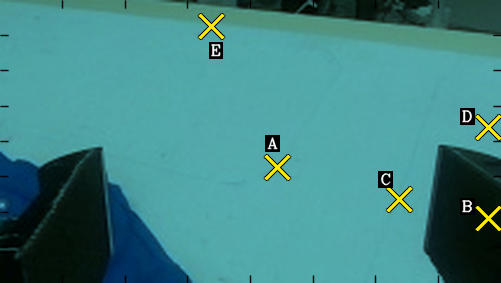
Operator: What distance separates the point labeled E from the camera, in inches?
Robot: Around 19.2 inches.
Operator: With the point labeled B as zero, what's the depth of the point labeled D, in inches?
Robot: Around 9.4 inches.
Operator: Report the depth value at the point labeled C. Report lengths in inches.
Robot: Around 11.1 inches.
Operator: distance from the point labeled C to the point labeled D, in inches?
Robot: Around 3.5 inches.
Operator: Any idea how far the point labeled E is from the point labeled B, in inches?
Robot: Around 16.8 inches.
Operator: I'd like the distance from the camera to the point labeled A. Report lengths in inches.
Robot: Around 12.3 inches.
